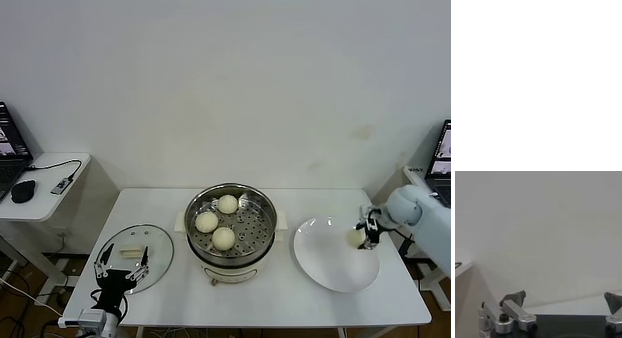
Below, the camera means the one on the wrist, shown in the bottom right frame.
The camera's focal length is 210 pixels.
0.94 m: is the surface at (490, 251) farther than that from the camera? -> No.
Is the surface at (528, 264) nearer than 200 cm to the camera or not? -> Yes.
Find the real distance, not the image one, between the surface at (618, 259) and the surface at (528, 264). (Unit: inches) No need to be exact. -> 12 in.
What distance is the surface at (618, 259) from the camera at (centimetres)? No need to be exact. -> 66 cm.
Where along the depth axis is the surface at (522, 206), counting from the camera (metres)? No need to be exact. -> 0.66 m.
